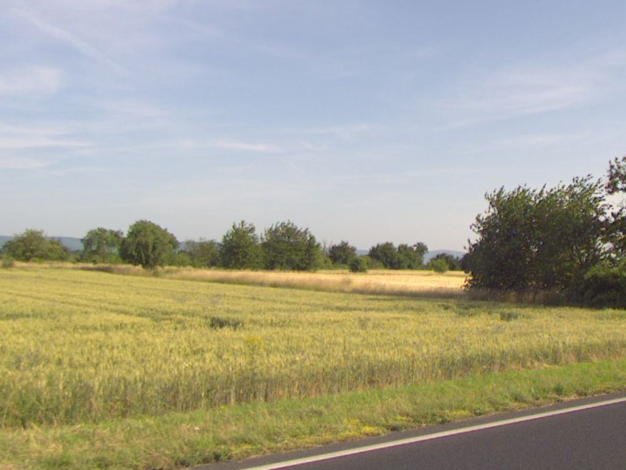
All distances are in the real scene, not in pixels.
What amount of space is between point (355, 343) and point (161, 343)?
3.98 metres

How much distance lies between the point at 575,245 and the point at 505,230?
5119 mm

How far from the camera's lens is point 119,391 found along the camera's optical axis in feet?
32.3

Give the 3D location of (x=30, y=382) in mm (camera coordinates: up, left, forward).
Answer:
(-1859, 3664, 9340)

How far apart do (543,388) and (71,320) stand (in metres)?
14.3

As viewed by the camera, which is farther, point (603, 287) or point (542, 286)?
point (542, 286)

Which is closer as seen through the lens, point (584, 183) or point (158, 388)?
point (158, 388)

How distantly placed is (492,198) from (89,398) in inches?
1560

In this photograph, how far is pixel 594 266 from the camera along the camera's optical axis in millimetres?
38482

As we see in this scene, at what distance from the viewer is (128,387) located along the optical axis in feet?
32.7

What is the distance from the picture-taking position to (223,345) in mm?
13369

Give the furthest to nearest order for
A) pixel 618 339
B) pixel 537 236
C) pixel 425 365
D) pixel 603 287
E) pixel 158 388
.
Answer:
pixel 537 236 → pixel 603 287 → pixel 618 339 → pixel 425 365 → pixel 158 388

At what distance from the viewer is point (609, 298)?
36.2m

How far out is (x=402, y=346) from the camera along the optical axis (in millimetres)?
14234

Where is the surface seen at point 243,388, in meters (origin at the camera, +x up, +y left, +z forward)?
(-2.33, 1.07, 11.04)

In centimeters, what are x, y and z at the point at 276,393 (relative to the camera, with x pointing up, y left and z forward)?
(-244, 57, 1123)

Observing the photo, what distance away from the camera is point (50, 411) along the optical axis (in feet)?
29.6

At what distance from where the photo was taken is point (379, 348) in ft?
45.7

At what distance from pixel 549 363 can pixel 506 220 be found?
32451 mm

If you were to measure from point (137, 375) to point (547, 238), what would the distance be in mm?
35448

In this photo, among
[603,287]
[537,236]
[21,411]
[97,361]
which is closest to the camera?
[21,411]

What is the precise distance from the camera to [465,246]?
48600 millimetres

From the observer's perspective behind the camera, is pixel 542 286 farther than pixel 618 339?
Yes
